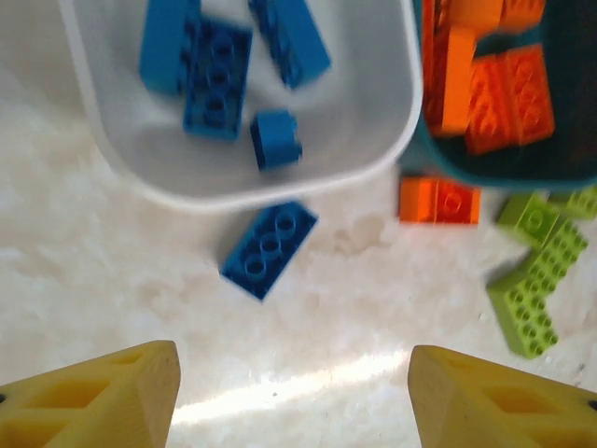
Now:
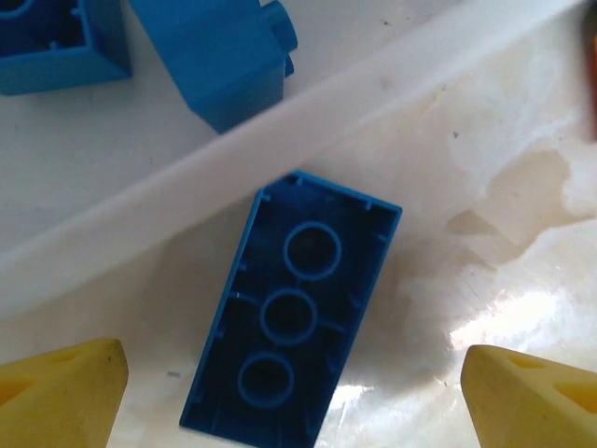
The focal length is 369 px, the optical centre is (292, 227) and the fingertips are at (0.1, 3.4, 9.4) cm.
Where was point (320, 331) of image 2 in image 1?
[278, 258]
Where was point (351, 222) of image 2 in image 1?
[300, 218]
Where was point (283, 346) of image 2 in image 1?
[265, 259]
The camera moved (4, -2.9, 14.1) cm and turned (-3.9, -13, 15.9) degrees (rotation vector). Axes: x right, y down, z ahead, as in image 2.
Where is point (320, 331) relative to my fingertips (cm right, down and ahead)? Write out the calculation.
Match in image 1: (278, 258)
Lens distortion: small
Without the rotation = (278, 258) rotated by (3.9, 13, -15.9) degrees = (367, 224)
Disparity in y = 224 − 331 = -107 px
Pixels from centre = 224 − 227 = -3 px
Depth = (focal length × move down − pixels from centre × move ahead) / disparity = (369 × (-2.9) − (-3) × 14.1) / (-107) = (-1070.1 − (-42.3)) / (-107) = -1027.8 / (-107) = 9.6 cm
Right of the camera = (x − centre x) × depth / focal length = (320 − 292) × 9.6 / 369 = 0.7 cm
Down from the camera = (y − centre y) × depth / focal length = (331 − 227) × 9.6 / 369 = 2.7 cm
From the fingertips = (right, down, depth) − fingertips = (0.7, 2.7, 9.6) − (0.1, 3.4, 9.4) = (0.6, -0.7, 0.2) cm
Between the fingers? maybe
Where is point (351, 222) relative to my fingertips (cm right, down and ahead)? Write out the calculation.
Match in image 1: (300, 218)
Lens distortion: small
Without the rotation = (300, 218) rotated by (3.9, 13, -15.9) degrees = (378, 179)
Disparity in y = 179 − 222 = -43 px
Pixels from centre = 179 − 227 = -48 px
Depth = (focal length × move down − pixels from centre × move ahead) / disparity = (369 × (-2.9) − (-48) × 14.1) / (-43) = (-1070.1 − (-676.8)) / (-43) = -393.3 / (-43) = 9.1 cm
Right of the camera = (x − centre x) × depth / focal length = (351 − 292) × 9.1 / 369 = 1.5 cm
Down from the camera = (y − centre y) × depth / focal length = (222 − 227) × 9.1 / 369 = -0.1 cm
From the fingertips = (right, down, depth) − fingertips = (1.5, -0.1, 9.1) − (0.1, 3.4, 9.4) = (1.4, -3.5, -0.3) cm
Between the fingers? no
